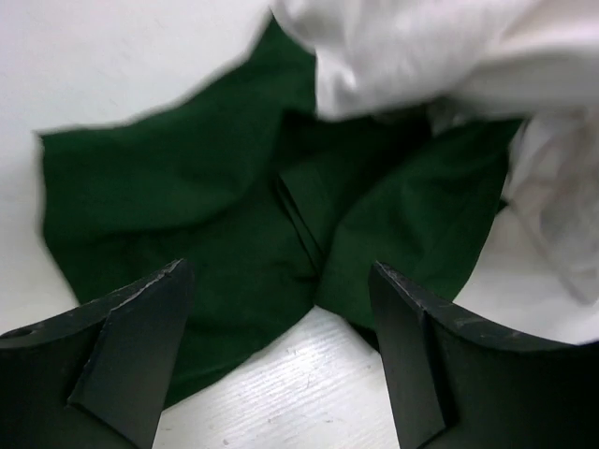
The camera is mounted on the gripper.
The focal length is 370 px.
Along the tool axis, the green cloth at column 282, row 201 sits beyond the tool tip by 0.078 meters.
